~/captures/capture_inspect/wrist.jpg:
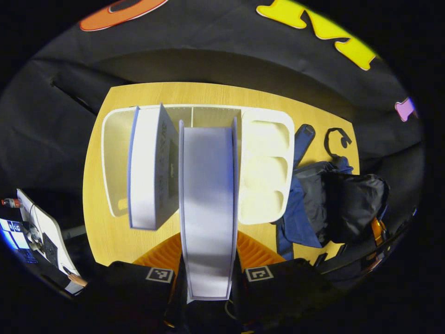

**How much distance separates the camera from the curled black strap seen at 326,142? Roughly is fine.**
Estimated at 48 cm.

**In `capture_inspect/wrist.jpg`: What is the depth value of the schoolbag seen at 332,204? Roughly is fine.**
The camera is 39 cm from the schoolbag seen at 332,204.

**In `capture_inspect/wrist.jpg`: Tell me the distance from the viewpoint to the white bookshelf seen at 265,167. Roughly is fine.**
Estimated at 26 cm.

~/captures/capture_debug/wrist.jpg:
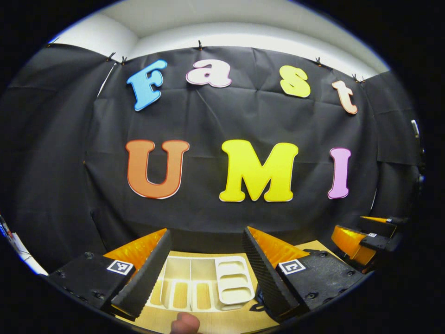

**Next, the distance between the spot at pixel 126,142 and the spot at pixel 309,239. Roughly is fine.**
It comes to 115 cm.

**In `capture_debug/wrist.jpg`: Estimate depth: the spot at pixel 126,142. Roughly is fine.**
I'd estimate 58 cm.

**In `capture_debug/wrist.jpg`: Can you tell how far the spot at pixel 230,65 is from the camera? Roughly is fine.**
I'd say 59 cm.

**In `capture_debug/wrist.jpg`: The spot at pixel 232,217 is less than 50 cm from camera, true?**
no

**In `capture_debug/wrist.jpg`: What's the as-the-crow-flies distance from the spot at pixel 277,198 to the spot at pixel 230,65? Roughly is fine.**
Best guess: 78 cm.

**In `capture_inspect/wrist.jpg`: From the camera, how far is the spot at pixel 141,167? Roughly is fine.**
Depth: 14 cm.

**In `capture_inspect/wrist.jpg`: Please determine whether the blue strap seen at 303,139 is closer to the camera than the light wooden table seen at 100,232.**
no

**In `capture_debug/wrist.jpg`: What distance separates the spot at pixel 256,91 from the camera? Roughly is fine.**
I'd say 60 cm.

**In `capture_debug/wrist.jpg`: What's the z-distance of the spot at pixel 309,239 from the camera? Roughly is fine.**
Close to 66 cm.

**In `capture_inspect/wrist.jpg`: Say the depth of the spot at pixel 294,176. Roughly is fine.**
About 39 cm.

